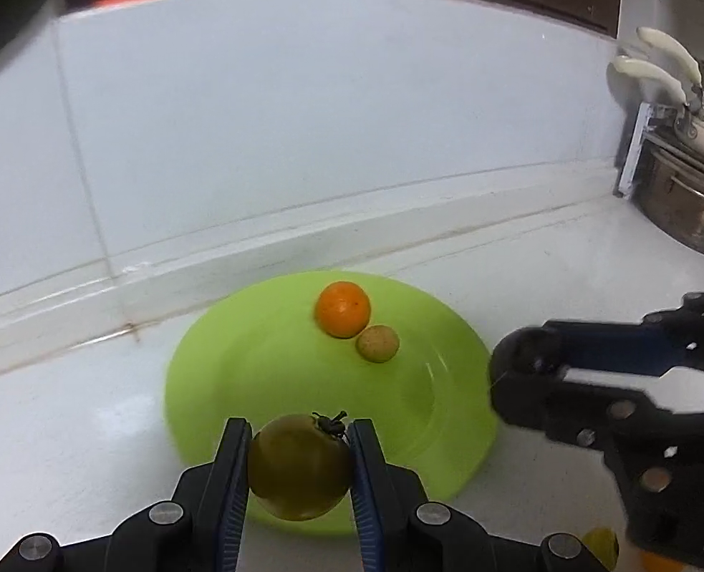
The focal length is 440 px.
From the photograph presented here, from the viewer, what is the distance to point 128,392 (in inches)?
10.67

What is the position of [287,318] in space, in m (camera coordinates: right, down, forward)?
(-0.048, 0.025, 0.327)

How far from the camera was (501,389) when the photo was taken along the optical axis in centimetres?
12.6

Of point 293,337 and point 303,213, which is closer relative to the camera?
point 293,337

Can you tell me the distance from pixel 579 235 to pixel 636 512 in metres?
0.490

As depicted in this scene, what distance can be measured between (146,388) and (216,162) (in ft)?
0.561

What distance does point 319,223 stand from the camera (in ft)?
1.239

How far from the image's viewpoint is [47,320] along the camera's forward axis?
0.908ft

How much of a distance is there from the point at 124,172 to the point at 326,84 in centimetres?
16.3

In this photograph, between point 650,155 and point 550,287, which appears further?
point 650,155

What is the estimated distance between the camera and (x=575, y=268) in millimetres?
431

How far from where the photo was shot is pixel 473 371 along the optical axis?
11.25 inches

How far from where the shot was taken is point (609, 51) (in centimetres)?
46.0

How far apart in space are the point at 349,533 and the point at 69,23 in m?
0.333

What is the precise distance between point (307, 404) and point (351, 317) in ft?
0.224

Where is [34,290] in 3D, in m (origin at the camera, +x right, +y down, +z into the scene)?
(-0.238, -0.001, 0.270)

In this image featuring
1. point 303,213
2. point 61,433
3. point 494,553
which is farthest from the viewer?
point 303,213

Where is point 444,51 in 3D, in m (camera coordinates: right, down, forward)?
(0.086, -0.208, 0.346)

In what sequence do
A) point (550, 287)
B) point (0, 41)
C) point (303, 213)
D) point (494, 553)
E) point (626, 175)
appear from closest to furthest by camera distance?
point (494, 553) < point (0, 41) < point (303, 213) < point (550, 287) < point (626, 175)

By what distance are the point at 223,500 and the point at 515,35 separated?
46.2cm

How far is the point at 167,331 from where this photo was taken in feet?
1.060

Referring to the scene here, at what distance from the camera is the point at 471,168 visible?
1.456 feet

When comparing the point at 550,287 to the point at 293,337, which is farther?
the point at 550,287
